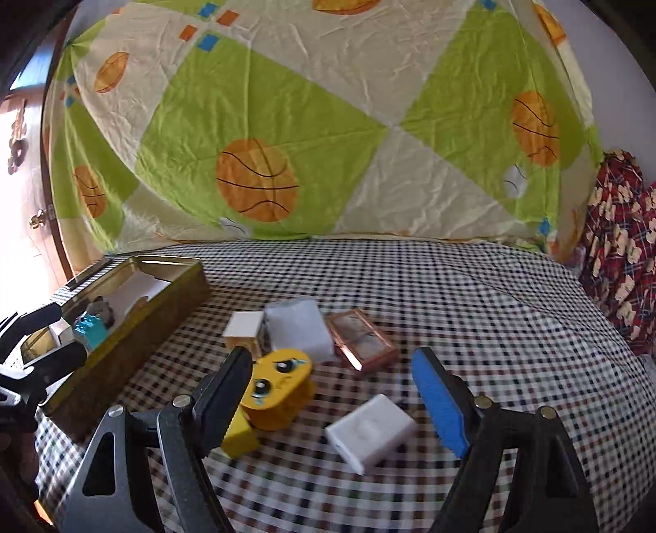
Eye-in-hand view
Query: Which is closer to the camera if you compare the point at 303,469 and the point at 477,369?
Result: the point at 303,469
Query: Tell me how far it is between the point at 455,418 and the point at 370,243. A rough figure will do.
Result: 40 cm
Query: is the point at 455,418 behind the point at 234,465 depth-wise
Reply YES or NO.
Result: NO
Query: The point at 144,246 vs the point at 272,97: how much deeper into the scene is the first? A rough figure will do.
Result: 17 cm
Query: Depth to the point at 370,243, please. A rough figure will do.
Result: 45 cm
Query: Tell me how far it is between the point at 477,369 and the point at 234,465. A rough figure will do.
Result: 21 cm
